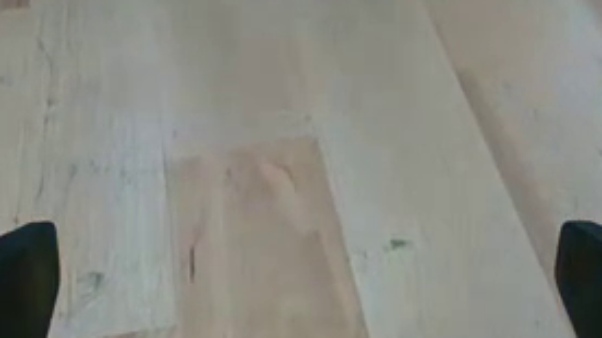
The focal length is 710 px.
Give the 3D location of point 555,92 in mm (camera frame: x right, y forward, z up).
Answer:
(71, 204, 22)

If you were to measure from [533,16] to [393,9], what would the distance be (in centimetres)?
4.3

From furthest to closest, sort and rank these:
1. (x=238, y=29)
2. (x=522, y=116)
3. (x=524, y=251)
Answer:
(x=238, y=29)
(x=522, y=116)
(x=524, y=251)

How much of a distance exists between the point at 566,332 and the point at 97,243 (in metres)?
0.12

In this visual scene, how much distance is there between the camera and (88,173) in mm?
196

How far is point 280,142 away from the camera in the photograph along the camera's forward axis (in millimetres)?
199

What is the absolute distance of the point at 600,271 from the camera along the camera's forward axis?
100 millimetres

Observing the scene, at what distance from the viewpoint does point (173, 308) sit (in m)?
0.17

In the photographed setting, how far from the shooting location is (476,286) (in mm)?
171

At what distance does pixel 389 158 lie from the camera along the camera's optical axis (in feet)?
0.64

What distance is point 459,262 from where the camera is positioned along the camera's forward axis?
0.575 feet

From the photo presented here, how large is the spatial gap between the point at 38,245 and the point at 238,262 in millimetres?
85

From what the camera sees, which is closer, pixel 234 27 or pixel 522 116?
pixel 522 116

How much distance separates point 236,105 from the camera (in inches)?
8.18

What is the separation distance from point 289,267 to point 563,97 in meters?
0.09

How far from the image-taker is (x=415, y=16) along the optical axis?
22.5 centimetres

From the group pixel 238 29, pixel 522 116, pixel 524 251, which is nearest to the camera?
pixel 524 251

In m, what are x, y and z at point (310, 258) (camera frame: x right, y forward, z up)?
(0.002, 0.178, -0.022)

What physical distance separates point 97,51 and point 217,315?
0.334 feet

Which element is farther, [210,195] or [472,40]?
[472,40]

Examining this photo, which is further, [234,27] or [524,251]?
[234,27]

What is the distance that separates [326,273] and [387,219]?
0.02 meters

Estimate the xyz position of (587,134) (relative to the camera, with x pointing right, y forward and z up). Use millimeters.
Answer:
(77, 195, 10)
